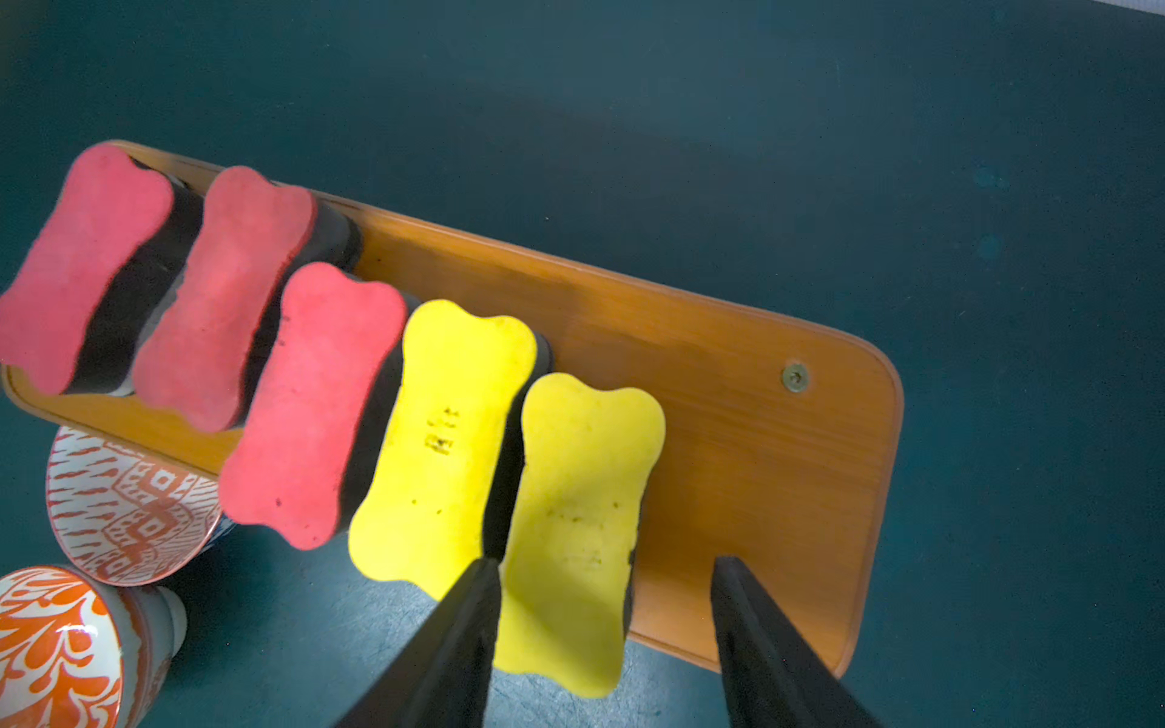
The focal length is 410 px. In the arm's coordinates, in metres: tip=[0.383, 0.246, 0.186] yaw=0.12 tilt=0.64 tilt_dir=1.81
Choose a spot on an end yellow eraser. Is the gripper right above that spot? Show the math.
End yellow eraser: pixel (580, 492)
Where the gripper would land: (610, 587)
Gap right in the picture ≈ -0.008 m
Gap up in the picture ≈ 0.020 m
Picture right, in the arm's axes = (cos(yaw), sin(yaw)) = (cos(0.12), sin(0.12)) = (0.993, 0.120)
Picture up, in the arm's axes = (-sin(yaw), cos(yaw)) = (-0.120, 0.993)
Move = gap right × picture right + gap up × picture up = -0.008 × (0.993, 0.120) + 0.020 × (-0.120, 0.993) = (-0.010, 0.019) m
Target = tip + move = (0.383, 0.246) + (-0.010, 0.019) = (0.373, 0.265) m
Distance to move = √((-0.010)² + 0.019²) = 0.021 m
Lined up (within 0.02 m)? 0.021 ≥ 0.02, so no
